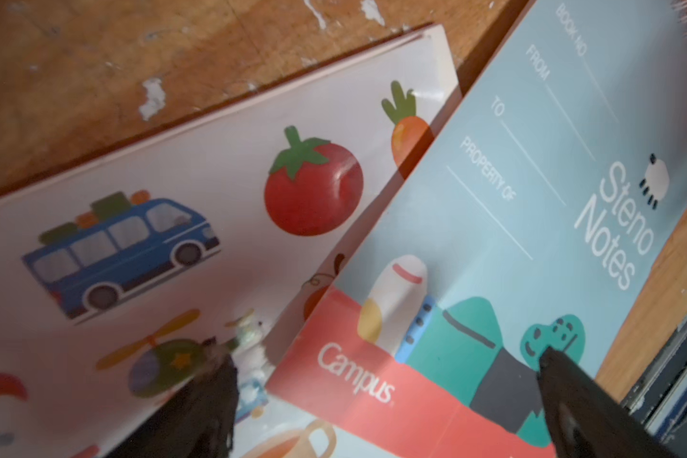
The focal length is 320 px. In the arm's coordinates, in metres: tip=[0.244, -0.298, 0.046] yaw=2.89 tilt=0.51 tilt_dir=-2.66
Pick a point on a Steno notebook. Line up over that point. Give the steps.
Steno notebook: at (536, 187)
Where the gripper would land: (353, 330)
Gap right in the picture ≈ 0.084 m
Gap up in the picture ≈ 0.044 m
Picture right, in the arm's axes = (cos(yaw), sin(yaw)) = (cos(2.89), sin(2.89)) = (-0.969, 0.249)
Picture up, in the arm's axes = (-sin(yaw), cos(yaw)) = (-0.249, -0.969)
Move = gap right × picture right + gap up × picture up = 0.084 × (-0.969, 0.249) + 0.044 × (-0.249, -0.969) = (-0.092, -0.022) m
Target = tip + move = (0.244, -0.298) + (-0.092, -0.022) = (0.152, -0.320) m
Length of the move = √((-0.092)² + (-0.022)²) = 0.095 m
Lined up before the move (within 0.02 m)? 0.095 ≥ 0.02, so no
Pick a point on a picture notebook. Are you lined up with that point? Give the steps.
Picture notebook: at (114, 232)
Where the gripper would land: (353, 330)
Gap right in the picture ≈ -0.067 m
Gap up in the picture ≈ 0.041 m
Picture right, in the arm's axes = (cos(yaw), sin(yaw)) = (cos(2.89), sin(2.89)) = (-0.969, 0.249)
Picture up, in the arm's axes = (-sin(yaw), cos(yaw)) = (-0.249, -0.969)
Move = gap right × picture right + gap up × picture up = -0.067 × (-0.969, 0.249) + 0.041 × (-0.249, -0.969) = (0.055, -0.056) m
Target = tip + move = (0.244, -0.298) + (0.055, -0.056) = (0.299, -0.354) m
Length of the move = √(0.055² + (-0.056)²) = 0.078 m
Lined up (within 0.02 m)? 0.078 ≥ 0.02, so no
